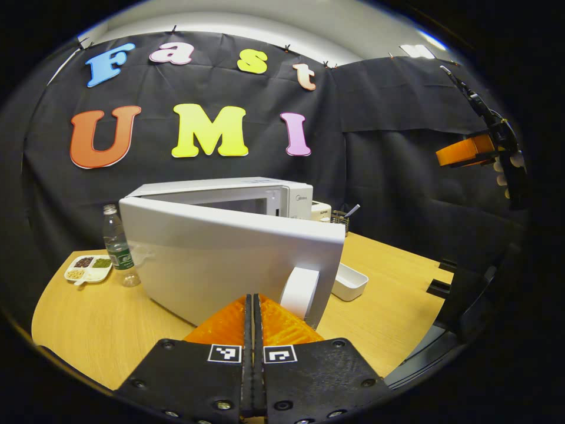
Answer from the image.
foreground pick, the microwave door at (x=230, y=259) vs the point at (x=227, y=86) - The microwave door at (x=230, y=259).
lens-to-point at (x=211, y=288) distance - 18.0 centimeters.
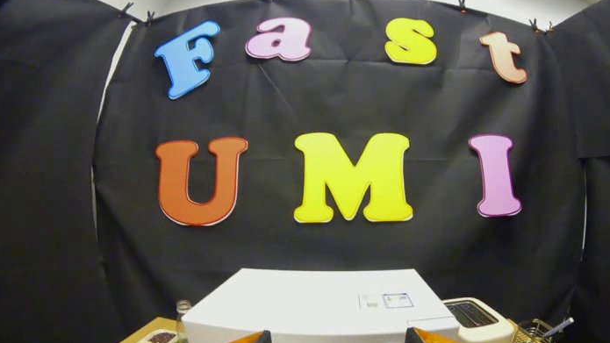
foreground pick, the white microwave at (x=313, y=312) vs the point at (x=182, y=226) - The white microwave at (x=313, y=312).
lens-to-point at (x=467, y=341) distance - 31.9 centimeters.
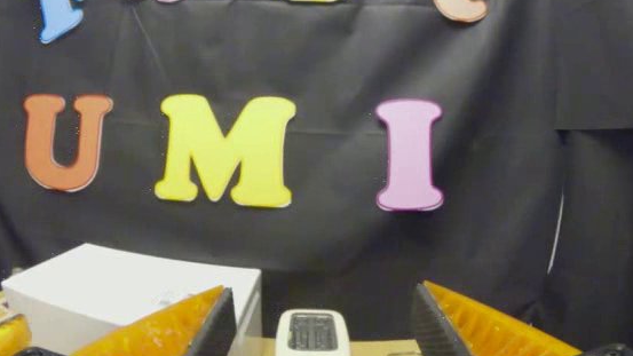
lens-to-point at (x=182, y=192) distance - 90.2 centimeters.
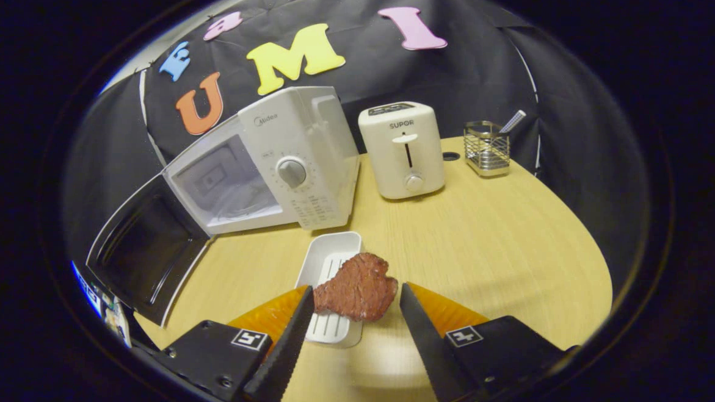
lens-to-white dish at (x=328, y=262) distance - 25.1 centimeters.
